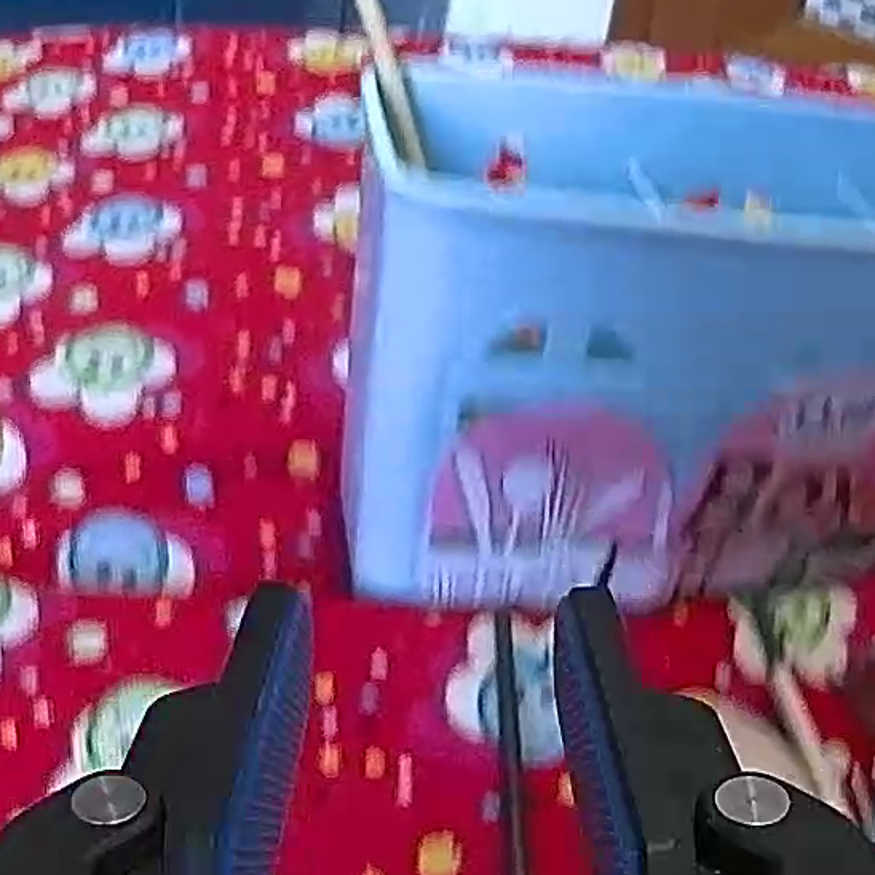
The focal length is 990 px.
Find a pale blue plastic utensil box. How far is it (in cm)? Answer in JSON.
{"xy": [733, 398], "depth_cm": 19.7}
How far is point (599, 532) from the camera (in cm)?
21.9
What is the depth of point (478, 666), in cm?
21.9
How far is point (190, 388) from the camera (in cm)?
27.5
